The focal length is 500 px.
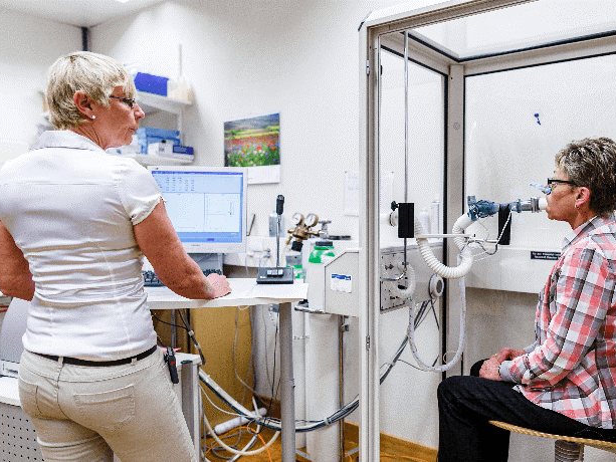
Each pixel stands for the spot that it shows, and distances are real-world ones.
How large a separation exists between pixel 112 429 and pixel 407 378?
1.46 m

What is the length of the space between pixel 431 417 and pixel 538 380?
2.91 ft

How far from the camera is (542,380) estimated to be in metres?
1.42

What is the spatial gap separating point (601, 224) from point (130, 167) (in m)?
1.29

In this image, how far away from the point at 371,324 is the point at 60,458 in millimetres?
868

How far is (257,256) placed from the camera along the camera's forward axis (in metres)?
2.78

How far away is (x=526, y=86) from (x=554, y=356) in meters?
1.09

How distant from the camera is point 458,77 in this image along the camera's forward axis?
2.06 meters

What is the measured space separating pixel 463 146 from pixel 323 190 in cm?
77

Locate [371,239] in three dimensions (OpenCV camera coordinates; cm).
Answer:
(19, 3, 152)

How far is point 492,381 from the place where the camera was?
1.53 meters

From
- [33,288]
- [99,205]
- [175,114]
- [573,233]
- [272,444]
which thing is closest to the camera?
[99,205]

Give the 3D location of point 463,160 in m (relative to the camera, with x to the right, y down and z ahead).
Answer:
(0.66, -0.30, 2.10)

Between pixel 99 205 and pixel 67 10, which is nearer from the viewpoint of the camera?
pixel 99 205

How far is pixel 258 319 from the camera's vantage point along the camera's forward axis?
9.18 feet

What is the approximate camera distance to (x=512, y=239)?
6.46 ft

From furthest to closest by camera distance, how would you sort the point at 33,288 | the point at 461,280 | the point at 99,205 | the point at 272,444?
1. the point at 272,444
2. the point at 461,280
3. the point at 33,288
4. the point at 99,205

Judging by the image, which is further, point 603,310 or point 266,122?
point 266,122

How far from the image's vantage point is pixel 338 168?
2500mm

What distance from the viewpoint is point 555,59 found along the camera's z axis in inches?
72.8

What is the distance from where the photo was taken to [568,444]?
1.48m

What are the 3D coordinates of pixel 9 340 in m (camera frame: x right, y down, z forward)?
(-1.09, 0.40, 1.89)

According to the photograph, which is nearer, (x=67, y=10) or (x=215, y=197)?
(x=215, y=197)
